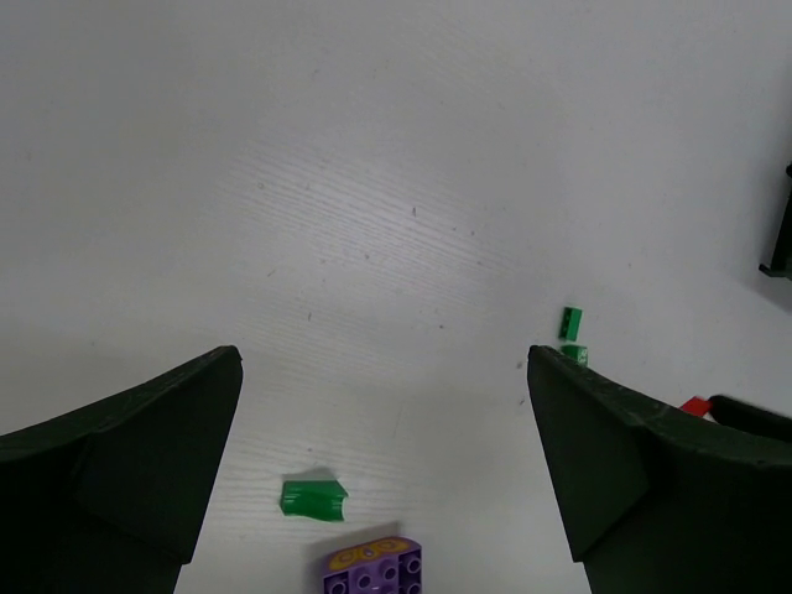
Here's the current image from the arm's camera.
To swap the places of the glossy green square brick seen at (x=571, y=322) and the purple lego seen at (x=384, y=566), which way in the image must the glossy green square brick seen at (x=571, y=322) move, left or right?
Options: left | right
left
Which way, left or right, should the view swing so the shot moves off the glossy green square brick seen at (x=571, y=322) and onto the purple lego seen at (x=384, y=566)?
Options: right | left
left
